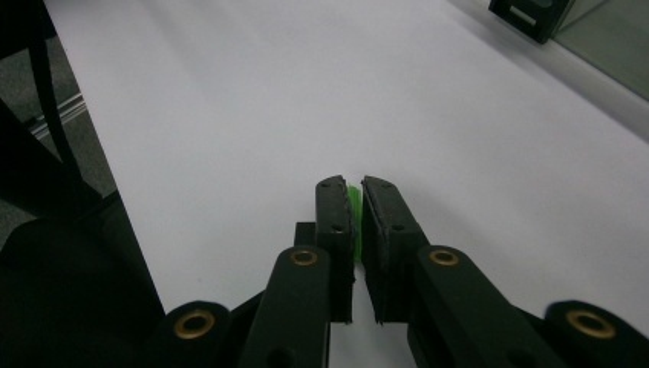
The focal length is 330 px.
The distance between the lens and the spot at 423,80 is 0.134 meters.
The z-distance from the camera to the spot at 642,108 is 0.114 meters.
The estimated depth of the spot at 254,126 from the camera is 0.139 meters.
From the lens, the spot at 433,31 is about 0.143 meters away.
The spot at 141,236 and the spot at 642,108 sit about 0.186 meters from each other.
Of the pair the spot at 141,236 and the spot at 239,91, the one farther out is the spot at 239,91.
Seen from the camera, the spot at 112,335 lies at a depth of 0.164 meters.
